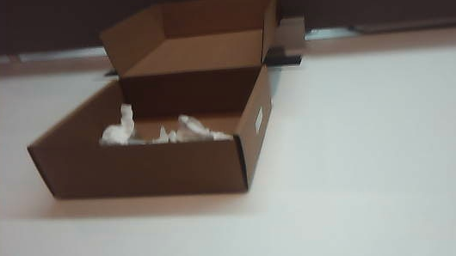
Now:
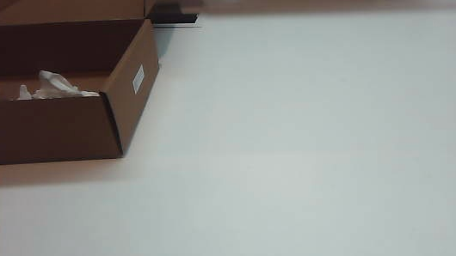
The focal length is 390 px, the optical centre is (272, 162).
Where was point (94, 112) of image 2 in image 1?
[227, 154]
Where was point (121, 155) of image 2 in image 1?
[247, 190]
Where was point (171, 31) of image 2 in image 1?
[279, 72]
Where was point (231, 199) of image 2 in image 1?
[353, 237]
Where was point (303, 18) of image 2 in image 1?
[407, 54]
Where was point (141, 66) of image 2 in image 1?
[261, 108]
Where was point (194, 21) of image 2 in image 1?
[298, 62]
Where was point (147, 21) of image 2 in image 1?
[264, 67]
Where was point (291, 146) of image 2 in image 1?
[408, 185]
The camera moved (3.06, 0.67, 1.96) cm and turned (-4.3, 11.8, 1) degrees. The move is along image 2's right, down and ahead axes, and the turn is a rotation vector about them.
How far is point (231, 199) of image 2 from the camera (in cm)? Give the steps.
In image 1: (353, 237)
Lens distortion: small
Corrected for the turn = (353, 237) rotated by (4.3, -11.8, -1) degrees = (272, 205)
Parallax in x = 272 - 231 = 41 px
Pixels from centre = 272 - 272 = 0 px
Depth = (focal length · move right - pixels from centre · move ahead) / parallax = (390 · 3.06 - 0 · 1.96) / 41 = (1193.4 - 0) / 41 = 1193.4 / 41 = 29.1 cm
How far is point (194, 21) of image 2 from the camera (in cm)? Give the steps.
In image 1: (298, 62)
Lens distortion: small
Corrected for the turn = (298, 62) rotated by (4.3, -11.8, -1) degrees = (215, 29)
Parallax in x = 215 - 194 = 21 px
Pixels from centre = 215 - 272 = -57 px
Depth = (focal length · move right - pixels from centre · move ahead) / parallax = (390 · 3.06 - (-57) · 1.96) / 21 = (1193.4 - (-111.72)) / 21 = 1305.12 / 21 = 62.1 cm
